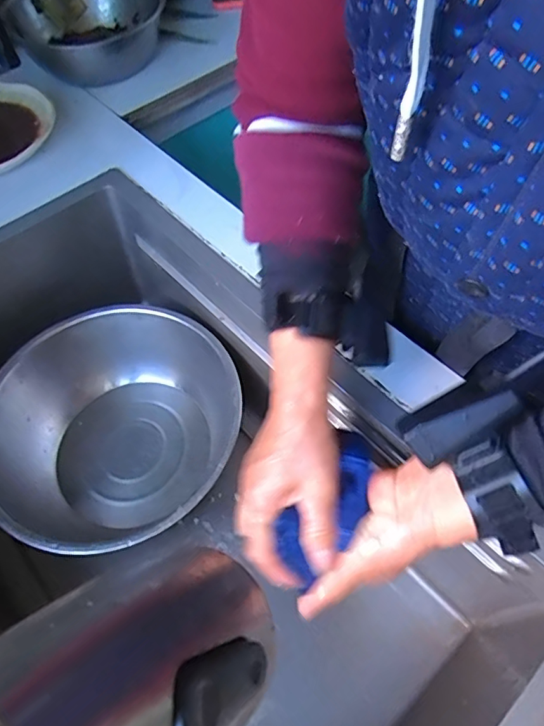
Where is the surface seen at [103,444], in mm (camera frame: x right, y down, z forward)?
(-220, 106, 648)

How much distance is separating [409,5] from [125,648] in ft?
0.677

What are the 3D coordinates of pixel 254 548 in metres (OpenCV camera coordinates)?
(-0.012, 0.131, 0.353)

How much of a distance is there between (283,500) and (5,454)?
1.272ft

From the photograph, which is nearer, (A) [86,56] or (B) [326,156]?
(B) [326,156]

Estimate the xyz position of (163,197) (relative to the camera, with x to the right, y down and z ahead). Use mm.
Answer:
(-127, -195, 586)

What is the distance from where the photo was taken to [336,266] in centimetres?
34.4

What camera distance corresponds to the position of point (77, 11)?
0.775 m

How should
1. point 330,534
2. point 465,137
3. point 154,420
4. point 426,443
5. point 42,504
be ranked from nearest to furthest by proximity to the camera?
point 465,137 < point 426,443 < point 330,534 < point 42,504 < point 154,420

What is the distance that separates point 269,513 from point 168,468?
29.9cm

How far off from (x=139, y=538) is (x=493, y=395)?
345 millimetres

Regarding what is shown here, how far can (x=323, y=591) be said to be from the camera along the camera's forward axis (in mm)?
357

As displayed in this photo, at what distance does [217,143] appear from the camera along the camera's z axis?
1169 mm

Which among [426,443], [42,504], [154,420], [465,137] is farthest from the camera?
[154,420]

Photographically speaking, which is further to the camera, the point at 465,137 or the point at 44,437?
the point at 44,437

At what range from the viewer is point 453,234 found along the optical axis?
8.43 inches

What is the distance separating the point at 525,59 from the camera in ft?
0.511

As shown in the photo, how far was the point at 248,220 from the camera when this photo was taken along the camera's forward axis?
36.0cm

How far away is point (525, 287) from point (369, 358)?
0.568 ft

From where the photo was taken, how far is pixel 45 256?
0.609 m

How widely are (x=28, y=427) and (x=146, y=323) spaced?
0.633ft

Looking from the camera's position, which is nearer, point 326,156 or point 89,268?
point 326,156

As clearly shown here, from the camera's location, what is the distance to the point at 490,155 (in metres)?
0.183
